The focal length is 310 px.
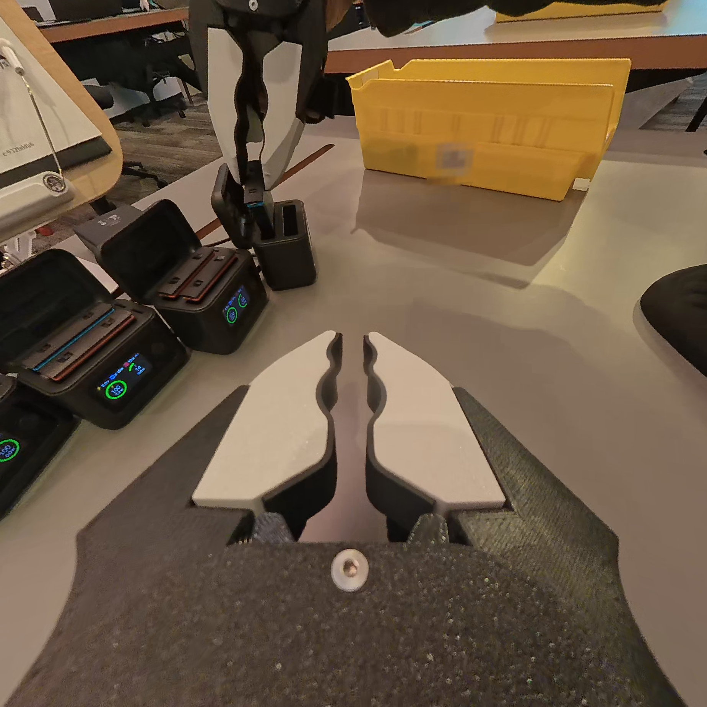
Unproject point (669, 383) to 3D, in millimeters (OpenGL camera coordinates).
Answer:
(203, -19, -196)

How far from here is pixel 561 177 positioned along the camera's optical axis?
32.9 cm

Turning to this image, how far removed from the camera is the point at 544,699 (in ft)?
0.12

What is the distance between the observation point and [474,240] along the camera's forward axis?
0.32 meters

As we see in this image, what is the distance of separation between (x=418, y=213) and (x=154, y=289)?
28.6 cm

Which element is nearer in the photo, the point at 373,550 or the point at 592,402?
the point at 373,550

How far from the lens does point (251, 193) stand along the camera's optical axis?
0.793ft

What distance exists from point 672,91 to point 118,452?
9.674 feet

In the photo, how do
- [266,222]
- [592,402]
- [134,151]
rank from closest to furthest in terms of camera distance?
[592,402] < [266,222] < [134,151]

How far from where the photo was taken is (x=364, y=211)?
1.236 ft

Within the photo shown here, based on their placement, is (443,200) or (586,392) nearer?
(586,392)

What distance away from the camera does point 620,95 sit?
325 mm

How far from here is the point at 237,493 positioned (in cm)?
6.4

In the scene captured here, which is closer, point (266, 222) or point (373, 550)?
point (373, 550)

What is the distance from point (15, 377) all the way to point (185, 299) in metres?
0.10

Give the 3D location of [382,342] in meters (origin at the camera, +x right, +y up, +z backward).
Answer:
(0.011, 0.005, -0.118)

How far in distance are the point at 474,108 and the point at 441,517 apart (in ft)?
1.34

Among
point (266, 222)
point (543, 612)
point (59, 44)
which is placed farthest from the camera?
point (59, 44)

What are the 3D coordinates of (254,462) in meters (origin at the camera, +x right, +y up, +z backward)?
(-0.023, -0.025, -0.070)

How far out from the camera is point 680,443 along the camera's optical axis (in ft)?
0.57

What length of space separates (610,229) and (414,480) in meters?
0.37

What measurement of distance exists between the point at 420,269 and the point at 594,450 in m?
0.20

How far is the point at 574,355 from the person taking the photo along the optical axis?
8.53 inches
